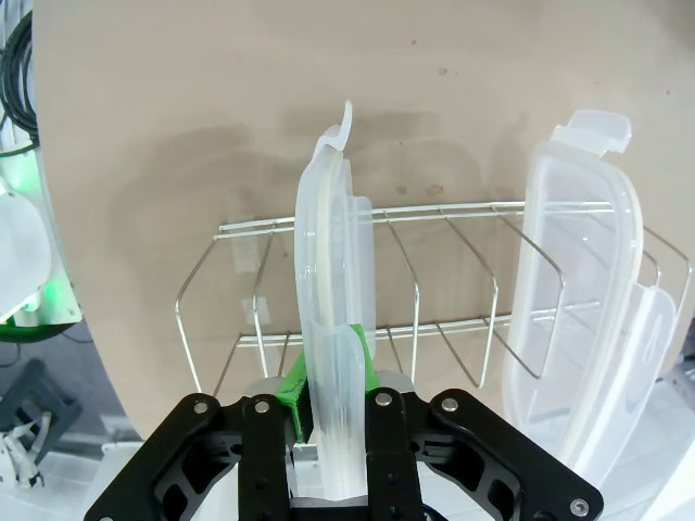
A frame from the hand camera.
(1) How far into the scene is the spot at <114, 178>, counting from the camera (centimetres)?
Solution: 23.9 centimetres
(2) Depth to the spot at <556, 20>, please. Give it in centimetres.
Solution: 20.9 centimetres
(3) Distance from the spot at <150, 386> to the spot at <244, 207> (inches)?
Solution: 7.3 inches
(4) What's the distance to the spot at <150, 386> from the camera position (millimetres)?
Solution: 308 millimetres
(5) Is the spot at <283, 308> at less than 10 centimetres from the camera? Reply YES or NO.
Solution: NO
